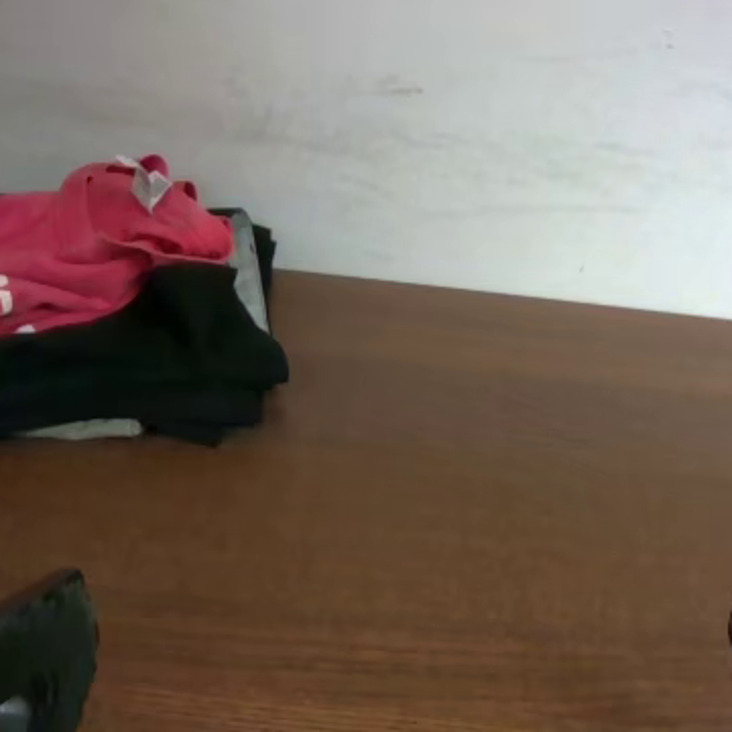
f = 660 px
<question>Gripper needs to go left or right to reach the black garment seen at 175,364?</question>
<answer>left</answer>
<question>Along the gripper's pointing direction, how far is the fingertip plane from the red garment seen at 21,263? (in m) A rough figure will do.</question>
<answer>0.33 m</answer>
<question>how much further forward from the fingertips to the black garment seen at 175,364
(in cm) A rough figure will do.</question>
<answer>28 cm</answer>
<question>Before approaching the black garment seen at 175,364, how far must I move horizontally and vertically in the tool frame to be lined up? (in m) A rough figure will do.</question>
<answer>left 0.15 m; down 0.10 m</answer>
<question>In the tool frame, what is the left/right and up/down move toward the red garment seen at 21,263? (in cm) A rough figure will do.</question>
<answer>left 25 cm; down 5 cm</answer>
